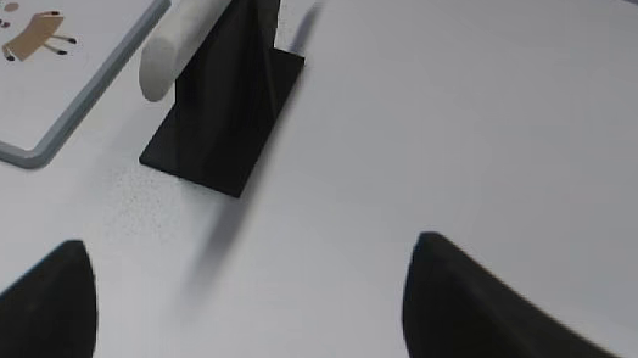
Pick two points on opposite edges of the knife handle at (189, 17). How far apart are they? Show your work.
Physical size ≈ 2.2 cm
Edge pixels: (173, 6), (209, 31)
Size in the image = sqrt((209 - 173)^2 + (31 - 6)^2) = 44 px
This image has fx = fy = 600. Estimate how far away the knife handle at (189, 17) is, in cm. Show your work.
Depth = focal length * physical size / size in the image = 600 * 2.2 / 44 = 30.0 cm
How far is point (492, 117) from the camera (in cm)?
48.0
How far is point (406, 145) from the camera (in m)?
0.455
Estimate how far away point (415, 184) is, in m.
0.433
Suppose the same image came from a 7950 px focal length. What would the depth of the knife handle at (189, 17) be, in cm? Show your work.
Depth = focal length * physical size / size in the image = 7950 * 2.2 / 44 = 397.5 cm
